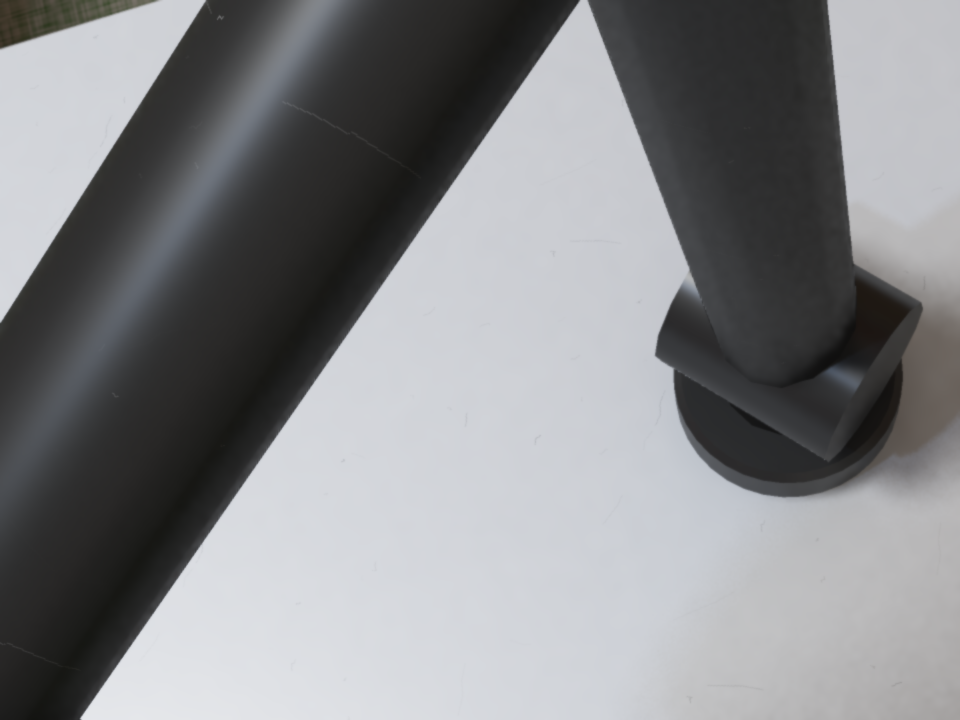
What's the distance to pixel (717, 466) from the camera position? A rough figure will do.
Pixel (717, 466) sits about 43 in away.
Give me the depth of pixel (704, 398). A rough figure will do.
Depth: 43 in.
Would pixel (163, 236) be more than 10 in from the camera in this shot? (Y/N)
Y.
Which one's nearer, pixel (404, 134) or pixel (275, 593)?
That's pixel (404, 134).
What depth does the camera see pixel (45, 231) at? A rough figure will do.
Maybe 47 in.
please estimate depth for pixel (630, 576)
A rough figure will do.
Its depth is about 43 in.
